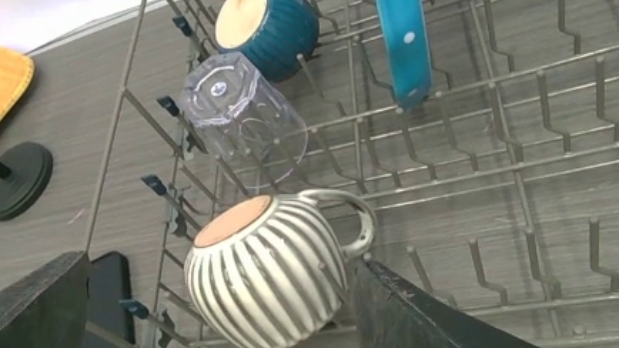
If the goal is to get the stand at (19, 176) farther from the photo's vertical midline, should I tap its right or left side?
right
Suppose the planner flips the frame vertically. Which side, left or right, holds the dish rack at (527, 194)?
right
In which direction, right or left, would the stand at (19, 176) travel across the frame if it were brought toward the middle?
right
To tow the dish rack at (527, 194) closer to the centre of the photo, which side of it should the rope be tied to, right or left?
left
